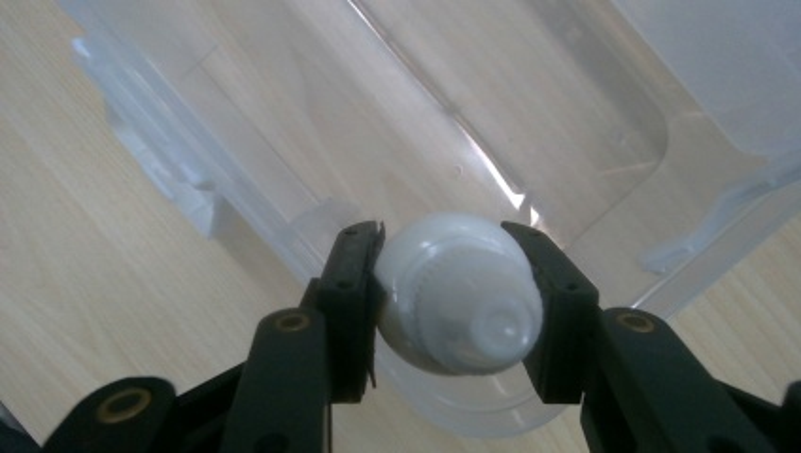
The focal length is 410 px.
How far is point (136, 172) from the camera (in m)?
0.231
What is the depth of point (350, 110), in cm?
22.9
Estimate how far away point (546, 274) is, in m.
0.081
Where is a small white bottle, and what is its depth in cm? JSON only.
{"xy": [460, 293], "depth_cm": 7.1}
